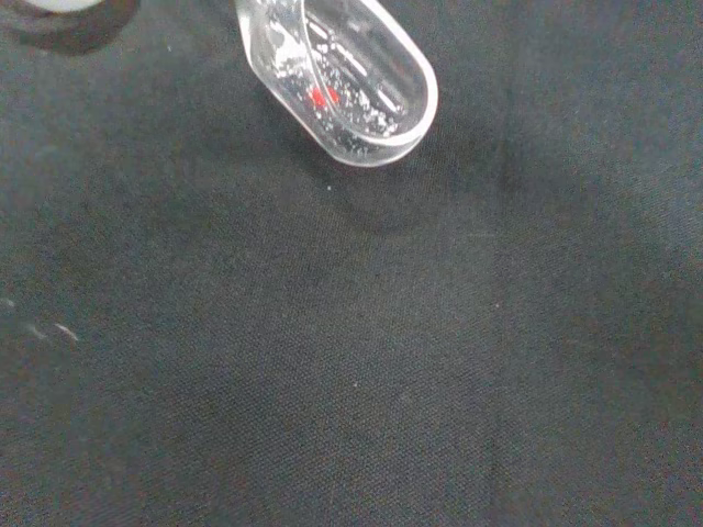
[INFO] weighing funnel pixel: (352, 81)
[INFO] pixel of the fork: not in this picture
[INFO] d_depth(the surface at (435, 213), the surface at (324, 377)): 3 centimeters
